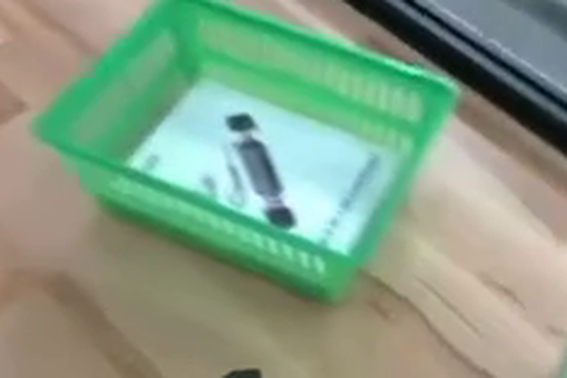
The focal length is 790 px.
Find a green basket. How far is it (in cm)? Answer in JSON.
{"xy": [197, 39], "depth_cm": 39.4}
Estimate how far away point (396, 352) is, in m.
0.350
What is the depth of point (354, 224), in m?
0.359
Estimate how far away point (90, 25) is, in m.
0.448
